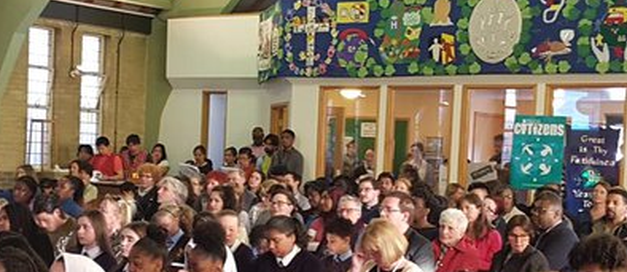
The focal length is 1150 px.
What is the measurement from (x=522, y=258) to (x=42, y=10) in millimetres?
11131

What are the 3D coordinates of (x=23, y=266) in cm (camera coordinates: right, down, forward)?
(-117, 53, 458)

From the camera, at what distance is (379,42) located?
15.5m

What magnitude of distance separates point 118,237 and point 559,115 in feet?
27.2

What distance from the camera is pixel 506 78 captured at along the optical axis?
14710 mm

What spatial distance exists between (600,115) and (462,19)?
206 centimetres

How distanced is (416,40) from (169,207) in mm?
7548

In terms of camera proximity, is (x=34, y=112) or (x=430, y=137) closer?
(x=430, y=137)

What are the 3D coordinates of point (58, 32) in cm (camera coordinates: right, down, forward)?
(-418, -170, 1872)

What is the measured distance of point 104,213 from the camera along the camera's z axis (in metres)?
7.67

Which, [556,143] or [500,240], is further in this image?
[556,143]

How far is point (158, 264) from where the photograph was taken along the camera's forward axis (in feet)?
17.7

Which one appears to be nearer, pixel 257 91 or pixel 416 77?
pixel 416 77

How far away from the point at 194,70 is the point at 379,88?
13.9ft

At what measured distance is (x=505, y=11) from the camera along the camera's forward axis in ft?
47.4

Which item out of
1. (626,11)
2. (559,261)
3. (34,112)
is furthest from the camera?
(34,112)

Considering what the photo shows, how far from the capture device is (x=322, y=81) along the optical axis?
642 inches

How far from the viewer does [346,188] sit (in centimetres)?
1143

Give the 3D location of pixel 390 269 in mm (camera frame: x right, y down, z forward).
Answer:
(437, 763, 6602)

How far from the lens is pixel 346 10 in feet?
51.8

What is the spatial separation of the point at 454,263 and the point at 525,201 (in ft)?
20.4

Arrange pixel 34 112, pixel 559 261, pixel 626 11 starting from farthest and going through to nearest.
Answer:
pixel 34 112
pixel 626 11
pixel 559 261

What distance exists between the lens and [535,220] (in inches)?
356
